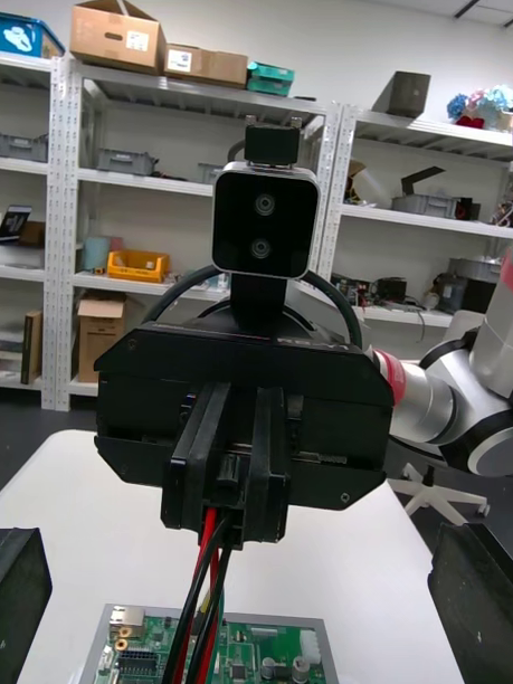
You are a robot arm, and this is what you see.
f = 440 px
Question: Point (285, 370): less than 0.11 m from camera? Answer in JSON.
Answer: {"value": false}

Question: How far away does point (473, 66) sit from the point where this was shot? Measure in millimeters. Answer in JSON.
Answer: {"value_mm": 2578}

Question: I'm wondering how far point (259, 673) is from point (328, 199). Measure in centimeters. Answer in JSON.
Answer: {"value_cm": 227.7}

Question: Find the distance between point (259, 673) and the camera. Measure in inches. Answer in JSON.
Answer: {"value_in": 12.9}

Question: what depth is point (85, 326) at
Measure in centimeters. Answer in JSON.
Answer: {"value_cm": 242.7}

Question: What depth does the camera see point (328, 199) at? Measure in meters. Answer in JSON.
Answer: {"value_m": 2.333}

